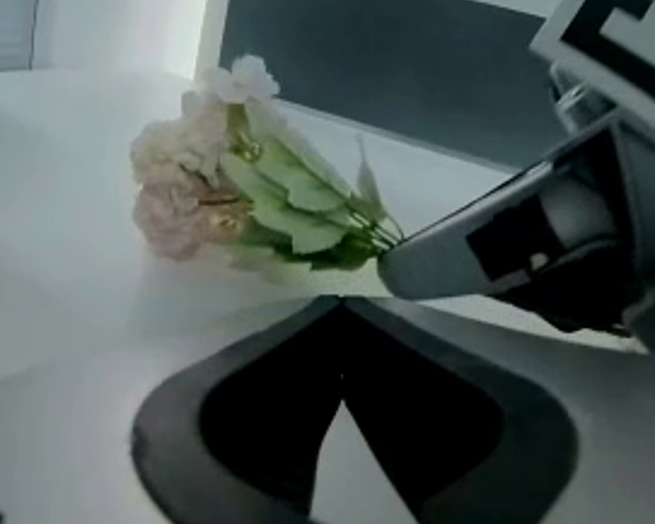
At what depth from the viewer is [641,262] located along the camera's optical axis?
0.100m

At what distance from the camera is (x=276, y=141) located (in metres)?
0.166

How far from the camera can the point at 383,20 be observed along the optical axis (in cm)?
46.0

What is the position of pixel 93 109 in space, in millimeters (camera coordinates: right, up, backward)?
(-297, 168, -382)

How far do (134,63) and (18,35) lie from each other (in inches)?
10.13

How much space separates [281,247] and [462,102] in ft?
1.464

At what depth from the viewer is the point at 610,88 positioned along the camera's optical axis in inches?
3.11

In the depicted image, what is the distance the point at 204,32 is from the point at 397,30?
530 mm

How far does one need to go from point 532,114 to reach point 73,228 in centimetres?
56.6

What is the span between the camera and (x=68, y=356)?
15.0 cm

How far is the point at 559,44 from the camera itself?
0.084m

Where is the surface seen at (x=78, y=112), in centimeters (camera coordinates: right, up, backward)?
(-30.7, 15.8, -36.7)

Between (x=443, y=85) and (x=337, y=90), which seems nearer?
(x=443, y=85)

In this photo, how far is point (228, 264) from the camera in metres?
0.226

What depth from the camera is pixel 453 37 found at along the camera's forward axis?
0.442m

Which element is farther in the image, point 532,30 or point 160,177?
point 532,30

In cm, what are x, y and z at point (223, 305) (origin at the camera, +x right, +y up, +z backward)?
(-5.4, -2.4, -19.9)

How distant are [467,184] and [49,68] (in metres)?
0.716

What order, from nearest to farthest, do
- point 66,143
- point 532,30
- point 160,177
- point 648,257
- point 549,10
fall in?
1. point 648,257
2. point 160,177
3. point 66,143
4. point 532,30
5. point 549,10

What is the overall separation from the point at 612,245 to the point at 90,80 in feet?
2.230

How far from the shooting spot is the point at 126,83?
51.8 centimetres

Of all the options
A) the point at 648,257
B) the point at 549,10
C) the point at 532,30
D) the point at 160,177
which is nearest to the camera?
the point at 648,257

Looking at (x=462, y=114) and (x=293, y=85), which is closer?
(x=462, y=114)
